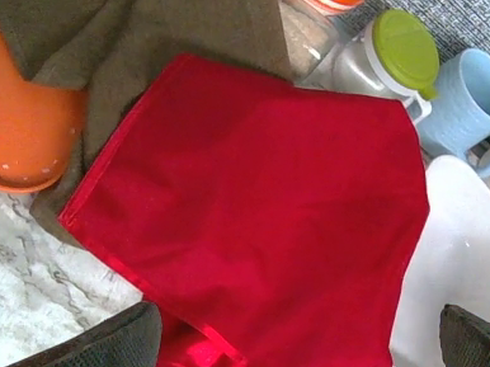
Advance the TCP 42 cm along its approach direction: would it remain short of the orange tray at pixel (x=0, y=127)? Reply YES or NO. NO
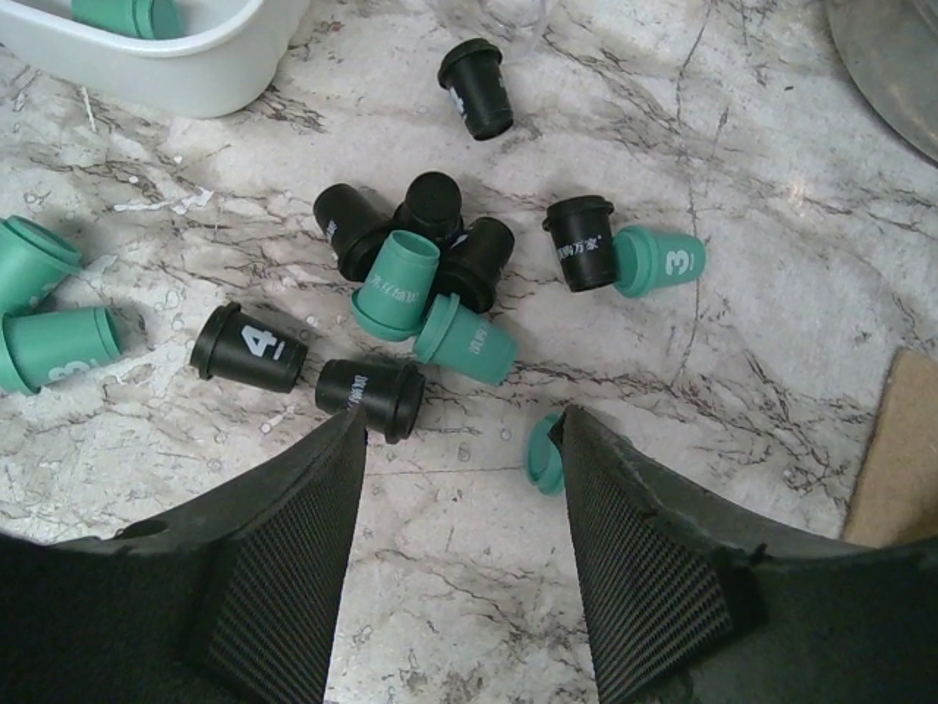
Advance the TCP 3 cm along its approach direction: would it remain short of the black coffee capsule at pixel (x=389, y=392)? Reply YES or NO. YES
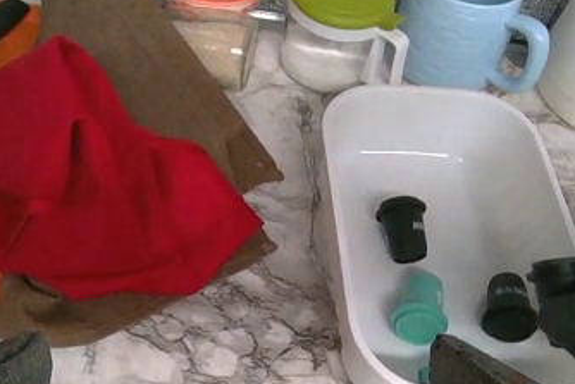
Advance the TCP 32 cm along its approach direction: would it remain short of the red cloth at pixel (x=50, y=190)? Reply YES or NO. NO
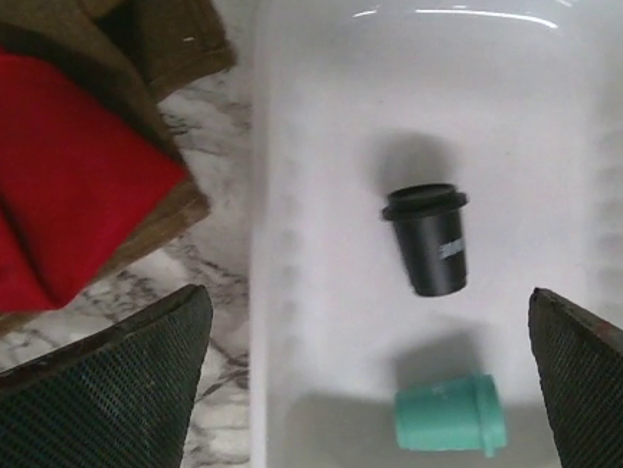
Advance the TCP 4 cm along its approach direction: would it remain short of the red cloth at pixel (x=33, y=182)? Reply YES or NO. YES
